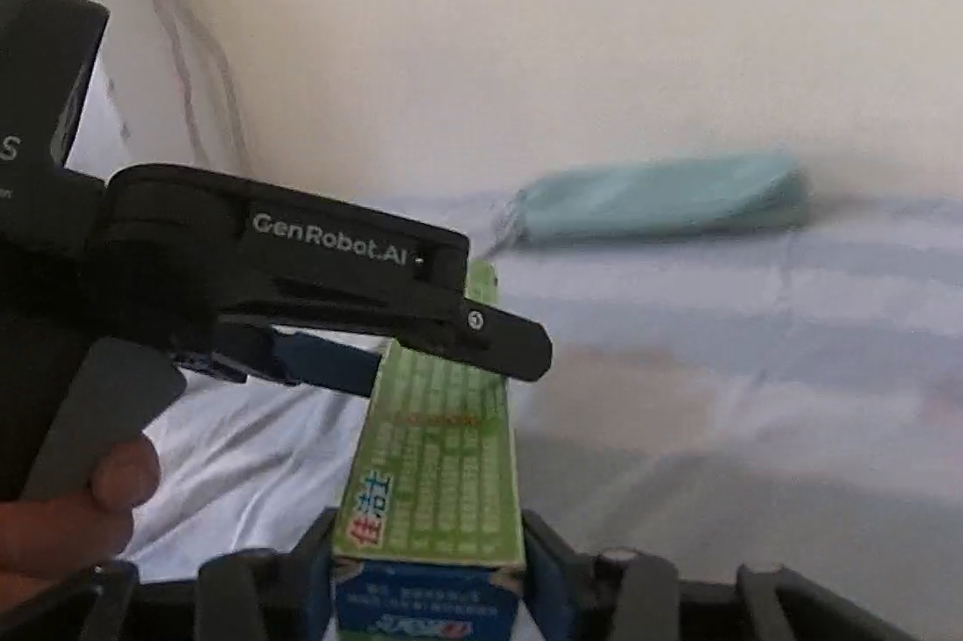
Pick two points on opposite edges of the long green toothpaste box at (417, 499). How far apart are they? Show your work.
Physical size ≈ 3.4 cm
Endpoints: (344, 492), (518, 509)
Size in pixels = sqrt((518 - 344)^2 + (509 - 492)^2) = 175 px
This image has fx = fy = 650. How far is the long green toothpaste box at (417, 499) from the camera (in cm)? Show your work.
Distance = focal length * physical size / size in pixels = 650 * 3.4 / 175 = 12.6 cm
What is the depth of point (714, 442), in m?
0.26
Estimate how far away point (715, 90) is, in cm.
48.6
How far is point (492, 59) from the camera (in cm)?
59.1
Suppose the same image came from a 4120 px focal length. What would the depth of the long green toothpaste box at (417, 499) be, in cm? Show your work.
Distance = focal length * physical size / size in pixels = 4120 * 3.4 / 175 = 80.0 cm
